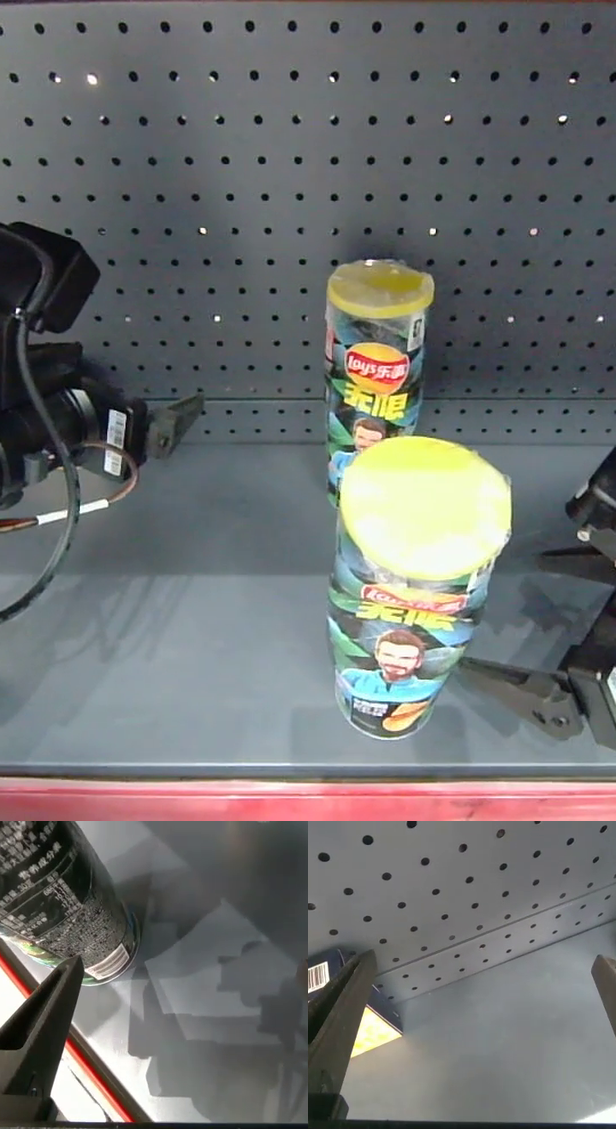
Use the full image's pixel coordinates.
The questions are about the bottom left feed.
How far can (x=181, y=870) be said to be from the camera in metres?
0.206

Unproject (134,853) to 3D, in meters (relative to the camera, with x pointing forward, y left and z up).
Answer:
(0.212, 0.014, 0.091)

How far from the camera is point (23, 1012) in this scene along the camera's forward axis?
91mm

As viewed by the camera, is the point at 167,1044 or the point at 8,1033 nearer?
the point at 8,1033

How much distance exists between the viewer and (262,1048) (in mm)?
185

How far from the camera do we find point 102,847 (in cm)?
21.6

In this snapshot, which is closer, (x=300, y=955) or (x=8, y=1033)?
(x=8, y=1033)

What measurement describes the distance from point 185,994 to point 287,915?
0.089m

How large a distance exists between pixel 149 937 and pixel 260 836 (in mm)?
109

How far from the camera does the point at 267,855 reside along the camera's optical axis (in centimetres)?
19.6

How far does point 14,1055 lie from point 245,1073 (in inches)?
5.96

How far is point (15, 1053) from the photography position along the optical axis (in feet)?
0.256

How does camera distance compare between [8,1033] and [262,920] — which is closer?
[8,1033]

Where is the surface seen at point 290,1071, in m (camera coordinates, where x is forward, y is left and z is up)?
(0.181, -0.091, -0.064)

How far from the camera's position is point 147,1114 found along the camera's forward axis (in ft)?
0.603

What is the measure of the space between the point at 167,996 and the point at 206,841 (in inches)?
4.65

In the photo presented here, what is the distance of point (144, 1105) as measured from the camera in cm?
18.5
